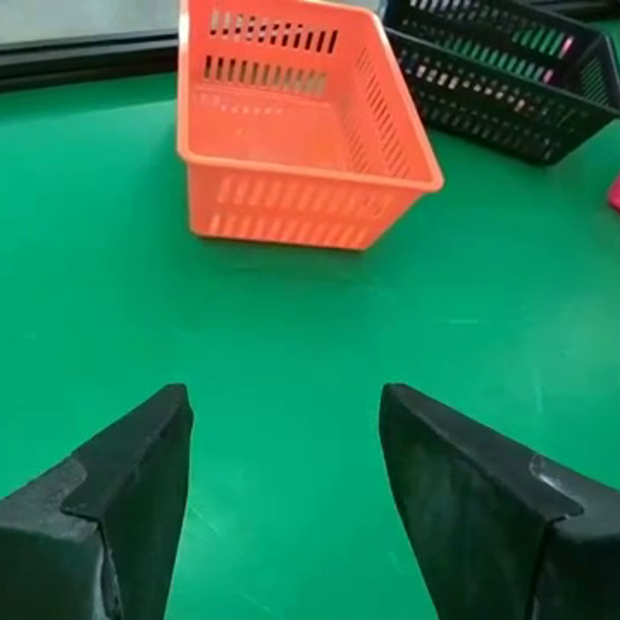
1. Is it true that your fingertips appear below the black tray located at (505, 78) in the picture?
yes
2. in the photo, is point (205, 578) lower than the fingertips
yes
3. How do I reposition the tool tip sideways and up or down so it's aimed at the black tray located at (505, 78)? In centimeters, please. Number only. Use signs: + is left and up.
(-14.3, +7.4)
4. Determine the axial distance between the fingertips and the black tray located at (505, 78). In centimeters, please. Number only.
24.4
